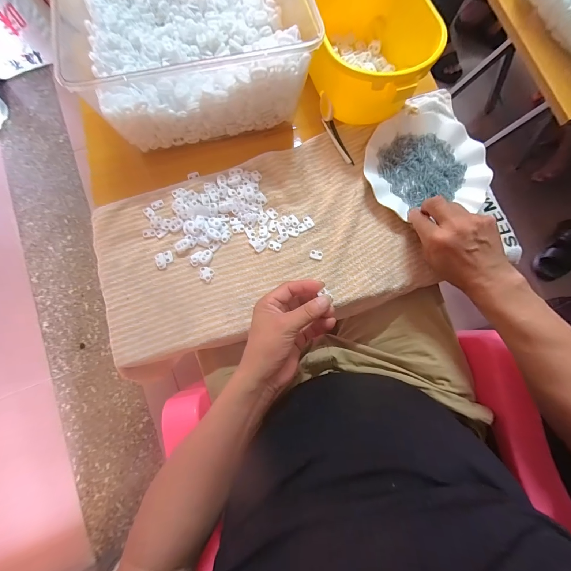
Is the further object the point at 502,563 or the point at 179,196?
the point at 179,196

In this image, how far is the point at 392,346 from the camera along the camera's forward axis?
1.388ft

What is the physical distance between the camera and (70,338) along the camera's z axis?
0.813 m

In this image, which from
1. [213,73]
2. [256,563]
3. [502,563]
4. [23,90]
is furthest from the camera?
[23,90]

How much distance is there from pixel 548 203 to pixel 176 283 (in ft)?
4.206

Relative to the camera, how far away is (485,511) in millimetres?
218

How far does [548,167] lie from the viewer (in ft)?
3.121

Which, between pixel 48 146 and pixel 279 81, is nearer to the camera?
pixel 279 81

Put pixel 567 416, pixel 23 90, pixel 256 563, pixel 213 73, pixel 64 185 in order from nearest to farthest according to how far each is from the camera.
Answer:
pixel 256 563, pixel 567 416, pixel 213 73, pixel 64 185, pixel 23 90

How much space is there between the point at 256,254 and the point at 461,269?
26.4cm

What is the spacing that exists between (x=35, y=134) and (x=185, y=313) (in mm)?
1212

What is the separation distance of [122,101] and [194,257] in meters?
0.212

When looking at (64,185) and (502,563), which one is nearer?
(502,563)

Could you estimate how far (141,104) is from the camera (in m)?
0.334

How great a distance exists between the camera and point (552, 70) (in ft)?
1.656

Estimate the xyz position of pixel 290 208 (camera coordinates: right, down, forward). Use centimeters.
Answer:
(0.7, -11.7, 41.0)

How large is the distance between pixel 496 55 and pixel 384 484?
119.2 cm

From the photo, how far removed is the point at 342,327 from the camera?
0.515 meters

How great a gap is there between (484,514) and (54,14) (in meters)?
1.819

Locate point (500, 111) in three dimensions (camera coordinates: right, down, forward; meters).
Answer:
(0.827, -0.673, 1.076)

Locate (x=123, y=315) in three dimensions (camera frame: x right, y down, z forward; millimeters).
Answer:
(-225, 42, 365)

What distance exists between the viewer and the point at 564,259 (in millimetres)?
888

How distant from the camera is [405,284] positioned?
0.394 m
